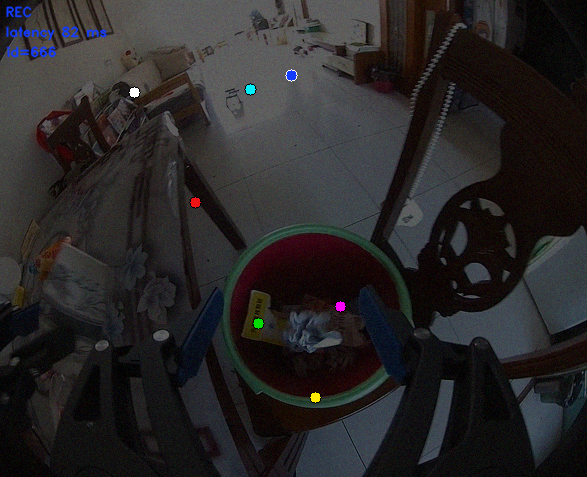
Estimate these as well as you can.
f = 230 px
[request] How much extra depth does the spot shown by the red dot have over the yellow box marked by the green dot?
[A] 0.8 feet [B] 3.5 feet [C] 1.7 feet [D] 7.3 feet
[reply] [B]
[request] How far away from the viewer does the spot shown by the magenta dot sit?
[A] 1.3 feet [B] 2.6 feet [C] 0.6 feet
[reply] [A]
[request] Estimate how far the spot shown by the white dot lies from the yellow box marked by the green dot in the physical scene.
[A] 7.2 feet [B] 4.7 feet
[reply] [A]
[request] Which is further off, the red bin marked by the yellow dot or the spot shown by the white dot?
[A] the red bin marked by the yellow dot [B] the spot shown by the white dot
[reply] [B]
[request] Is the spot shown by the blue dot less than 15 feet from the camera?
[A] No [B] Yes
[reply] [B]
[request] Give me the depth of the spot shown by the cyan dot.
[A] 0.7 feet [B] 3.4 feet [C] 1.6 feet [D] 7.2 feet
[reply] [D]
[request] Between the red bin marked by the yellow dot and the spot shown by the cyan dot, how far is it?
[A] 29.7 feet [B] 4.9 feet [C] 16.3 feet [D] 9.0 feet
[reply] [D]
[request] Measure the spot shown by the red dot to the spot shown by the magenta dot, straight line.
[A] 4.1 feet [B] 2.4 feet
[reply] [A]
